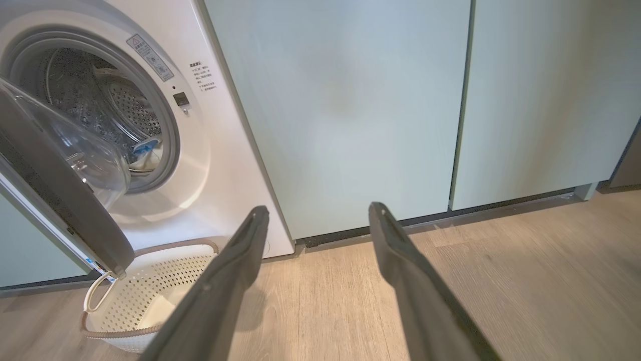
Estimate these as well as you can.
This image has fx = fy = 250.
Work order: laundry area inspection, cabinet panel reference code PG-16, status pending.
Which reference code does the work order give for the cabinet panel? The work order gives the cabinet panel reference code as PG-16.
Report the depth value at the washing machine at pixel x=216, y=150. Use a full sentence. The range from the camera to the washing machine at pixel x=216, y=150 is 47.9 centimeters.
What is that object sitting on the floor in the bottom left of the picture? A plastic basket with holes
What's the length of the vector from the washing machine at pixel x=216, y=150 to the spot at pixel x=443, y=88? Use a full sentence. The direct distance between the washing machine at pixel x=216, y=150 and the spot at pixel x=443, y=88 works out to 44.3 centimeters.
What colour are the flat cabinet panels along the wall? The cabinet panels are a pale bluish green.
Give me the direct distance from the spot at pixel x=560, y=342 to the spot at pixel x=490, y=219. Use a full sentence. Measured point to point, the spot at pixel x=560, y=342 and the spot at pixel x=490, y=219 are 31.8 centimeters apart.
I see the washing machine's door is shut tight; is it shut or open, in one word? Open
